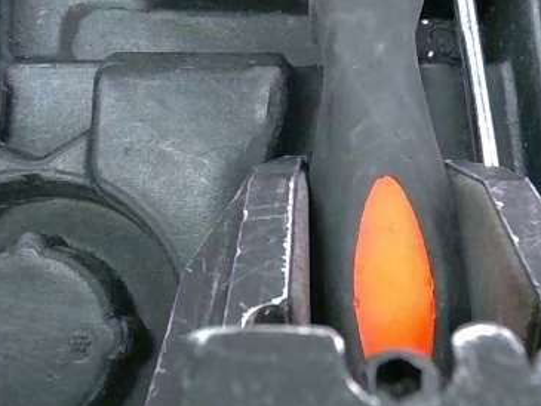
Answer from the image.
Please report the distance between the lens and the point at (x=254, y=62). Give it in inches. 4.4 in.
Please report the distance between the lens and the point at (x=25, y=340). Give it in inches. 4.1 in.
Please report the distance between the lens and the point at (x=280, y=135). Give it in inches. 4.4 in.
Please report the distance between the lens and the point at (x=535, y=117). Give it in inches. 4.3 in.
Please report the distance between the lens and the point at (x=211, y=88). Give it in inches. 4.4 in.
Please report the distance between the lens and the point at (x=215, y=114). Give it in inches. 4.3 in.
